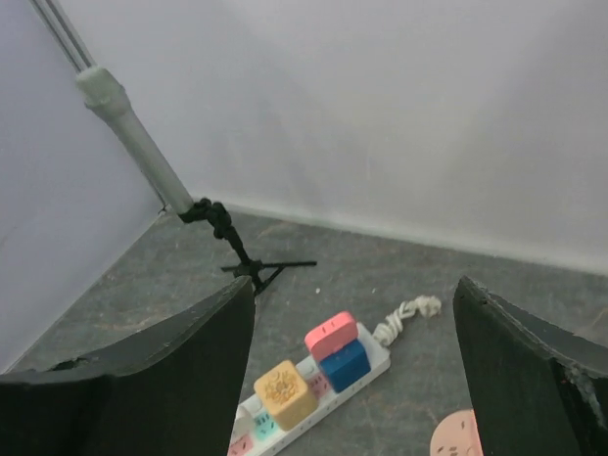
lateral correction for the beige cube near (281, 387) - left 93 mm
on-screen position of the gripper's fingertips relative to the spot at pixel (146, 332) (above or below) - above
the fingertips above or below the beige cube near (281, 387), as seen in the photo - above
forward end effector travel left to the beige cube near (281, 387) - 103 mm
